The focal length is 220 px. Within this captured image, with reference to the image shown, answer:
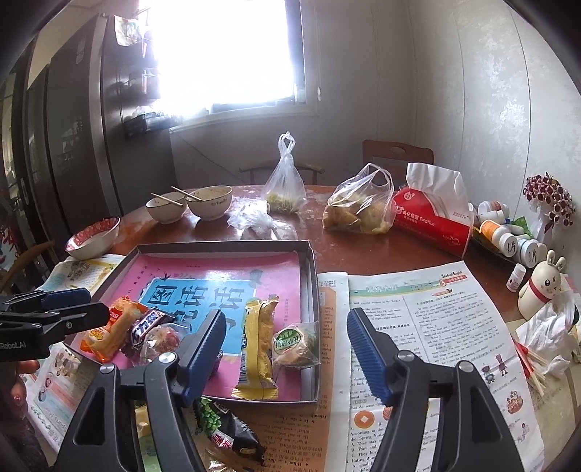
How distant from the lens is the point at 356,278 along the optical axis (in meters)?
0.303

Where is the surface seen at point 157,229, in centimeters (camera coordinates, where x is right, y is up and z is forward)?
(-32.0, 6.2, 48.1)

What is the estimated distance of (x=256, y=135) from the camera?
1.157 meters

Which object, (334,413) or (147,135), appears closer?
(334,413)

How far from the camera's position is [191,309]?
0.250 meters

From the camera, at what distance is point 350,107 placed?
102.7cm

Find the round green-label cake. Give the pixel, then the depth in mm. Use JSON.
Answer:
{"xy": [295, 343], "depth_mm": 175}

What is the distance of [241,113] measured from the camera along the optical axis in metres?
1.079

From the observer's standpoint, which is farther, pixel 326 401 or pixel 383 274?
pixel 383 274

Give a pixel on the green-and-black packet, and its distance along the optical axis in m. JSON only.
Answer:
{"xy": [225, 425], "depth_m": 0.120}

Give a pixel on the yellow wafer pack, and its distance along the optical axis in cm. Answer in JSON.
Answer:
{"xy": [258, 349], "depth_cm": 17.5}

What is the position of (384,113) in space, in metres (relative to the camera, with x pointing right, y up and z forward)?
(0.562, 0.822, 1.027)

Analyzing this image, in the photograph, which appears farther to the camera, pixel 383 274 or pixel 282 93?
pixel 282 93

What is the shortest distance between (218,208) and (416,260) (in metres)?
0.413

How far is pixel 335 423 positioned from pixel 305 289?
160 millimetres

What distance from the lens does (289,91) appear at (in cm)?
106.3

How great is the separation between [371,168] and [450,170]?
165 mm

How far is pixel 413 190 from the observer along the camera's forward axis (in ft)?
1.274

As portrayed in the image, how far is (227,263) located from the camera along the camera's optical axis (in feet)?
1.067

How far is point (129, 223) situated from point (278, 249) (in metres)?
0.502

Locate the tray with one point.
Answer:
[309, 261]
